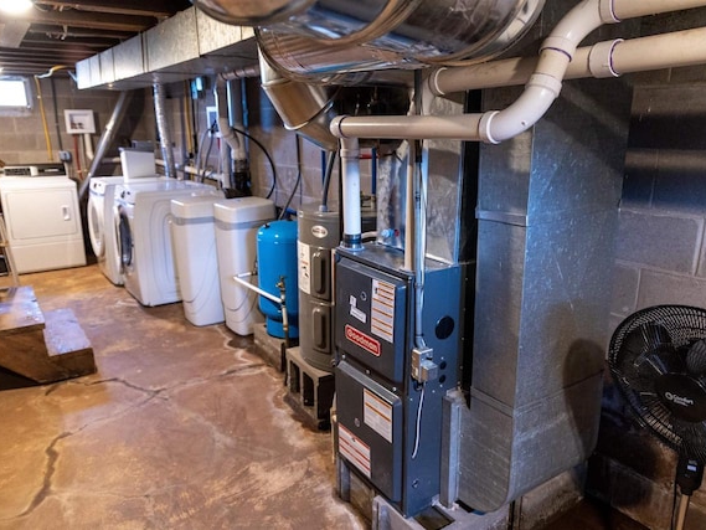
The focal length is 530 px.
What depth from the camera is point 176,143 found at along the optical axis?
5561 millimetres

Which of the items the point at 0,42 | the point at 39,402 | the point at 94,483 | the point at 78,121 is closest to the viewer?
the point at 94,483

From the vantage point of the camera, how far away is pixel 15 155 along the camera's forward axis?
5904mm

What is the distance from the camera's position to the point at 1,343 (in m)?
2.86

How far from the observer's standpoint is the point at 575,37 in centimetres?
113

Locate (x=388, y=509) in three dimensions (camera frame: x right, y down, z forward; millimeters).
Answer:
(122, 831, 1790)

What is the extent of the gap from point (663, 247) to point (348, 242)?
40.3 inches

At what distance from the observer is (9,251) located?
3.91 metres

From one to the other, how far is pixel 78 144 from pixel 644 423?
21.5 ft

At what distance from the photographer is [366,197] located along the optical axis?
2545 millimetres

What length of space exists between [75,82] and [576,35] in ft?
20.6

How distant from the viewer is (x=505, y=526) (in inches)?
72.3

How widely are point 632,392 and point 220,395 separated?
6.99 feet

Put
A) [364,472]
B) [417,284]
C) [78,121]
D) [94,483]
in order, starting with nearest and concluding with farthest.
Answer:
[417,284] → [364,472] → [94,483] → [78,121]

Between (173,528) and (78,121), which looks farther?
(78,121)

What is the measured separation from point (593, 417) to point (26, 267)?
539 centimetres

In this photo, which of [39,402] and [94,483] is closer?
[94,483]

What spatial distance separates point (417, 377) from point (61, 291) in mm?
4277

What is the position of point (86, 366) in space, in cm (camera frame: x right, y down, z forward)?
(-161, 61, 314)

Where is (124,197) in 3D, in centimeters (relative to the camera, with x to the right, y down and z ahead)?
(-180, -53, 410)

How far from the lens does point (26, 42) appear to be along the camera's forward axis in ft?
13.0

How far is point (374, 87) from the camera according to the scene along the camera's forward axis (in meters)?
2.03

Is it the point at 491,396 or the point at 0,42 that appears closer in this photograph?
the point at 491,396
